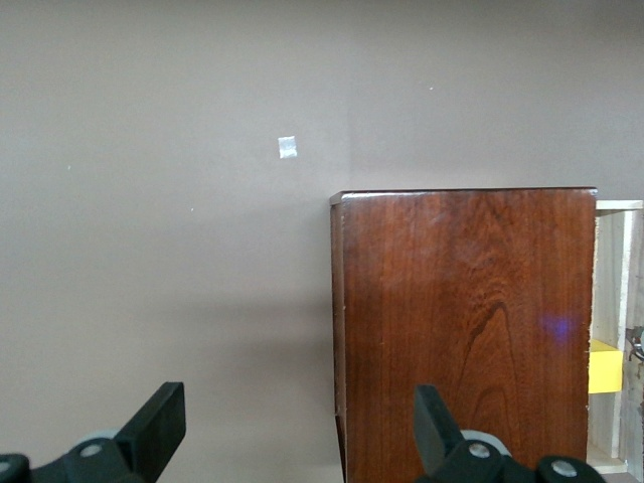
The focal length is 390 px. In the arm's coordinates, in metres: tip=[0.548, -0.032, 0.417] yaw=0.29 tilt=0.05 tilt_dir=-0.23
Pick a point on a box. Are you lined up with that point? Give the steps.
Box: pixel (463, 323)
Where the gripper would land: (307, 256)
Error right in the picture: about 0.156 m
Error up in the picture: about -0.043 m
Picture right, in the arm's axes = (cos(yaw), sin(yaw)) = (cos(0.29), sin(0.29)) = (0.958, 0.286)
Picture up, in the arm's axes = (-sin(yaw), cos(yaw)) = (-0.286, 0.958)
Move = error right * picture right + error up * picture up = 0.156 * (0.958, 0.286) + (-0.043) * (-0.286, 0.958) = (0.162, 0.003) m
Goal = tip + move = (0.548, -0.032) + (0.162, 0.003) = (0.710, -0.029) m
Length of the move = sqrt(0.162^2 + 0.003^2) = 0.162 m
Lined up (within 0.02 m)? 0.162 >= 0.02, so no
